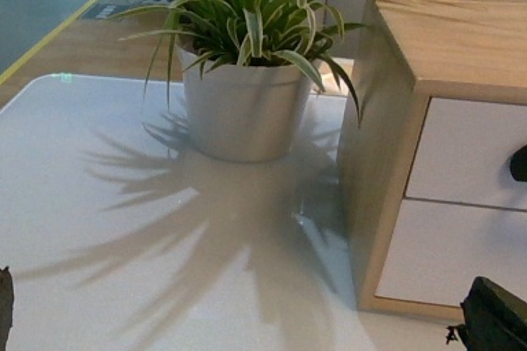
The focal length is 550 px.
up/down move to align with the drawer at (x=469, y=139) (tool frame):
9.5 centimetres down
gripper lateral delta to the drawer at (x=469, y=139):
18.6 centimetres right
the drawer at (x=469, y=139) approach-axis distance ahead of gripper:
25.5 centimetres
